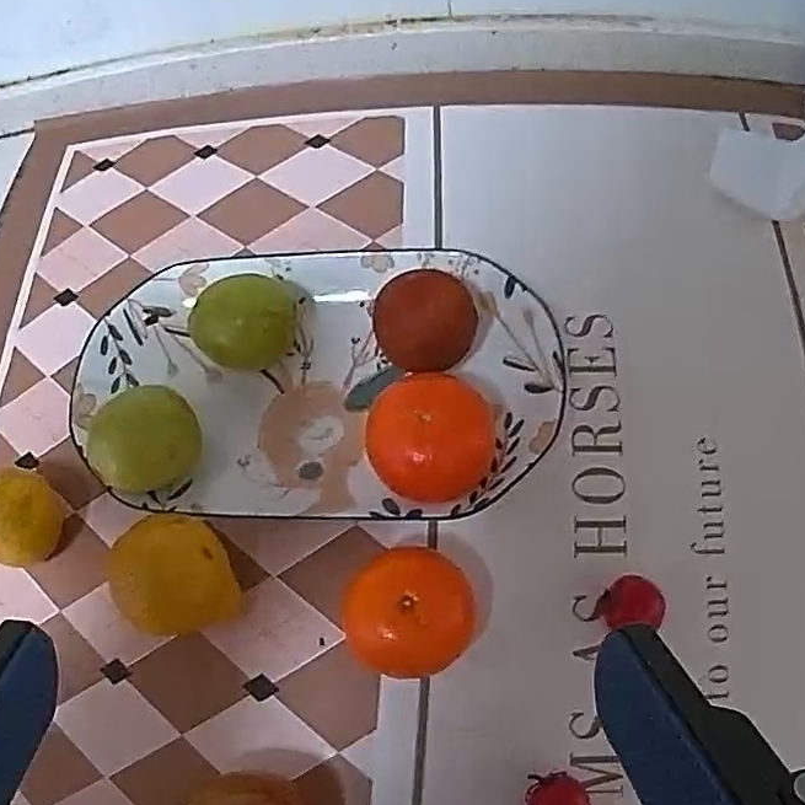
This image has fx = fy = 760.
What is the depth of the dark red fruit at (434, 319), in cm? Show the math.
Real span ≈ 5.6 cm
Edge pixels: (372, 325), (480, 315)
Apparent span = √((480 − 372)² + (325 − 315)²) = 108 px
Depth = focal length × real span ÷ apparent span = 760 × 5.6 ÷ 108 = 39.4 cm
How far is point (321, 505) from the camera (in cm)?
38.8
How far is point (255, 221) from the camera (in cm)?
49.4
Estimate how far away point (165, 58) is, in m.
0.522
